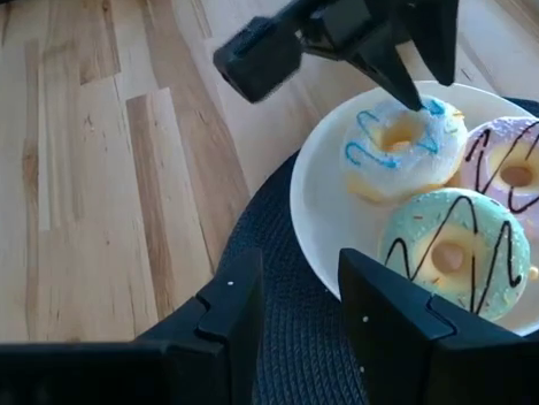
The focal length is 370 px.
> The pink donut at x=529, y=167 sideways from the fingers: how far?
15.4 cm to the right
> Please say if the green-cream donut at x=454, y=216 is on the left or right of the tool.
right
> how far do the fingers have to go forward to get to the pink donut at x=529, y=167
13.1 cm
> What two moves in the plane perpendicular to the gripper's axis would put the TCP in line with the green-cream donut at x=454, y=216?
9.5 cm to the right, then 2.9 cm down
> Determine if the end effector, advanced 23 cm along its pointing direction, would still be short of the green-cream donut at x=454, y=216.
no
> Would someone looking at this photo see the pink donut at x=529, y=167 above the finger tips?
yes
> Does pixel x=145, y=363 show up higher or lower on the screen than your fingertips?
lower
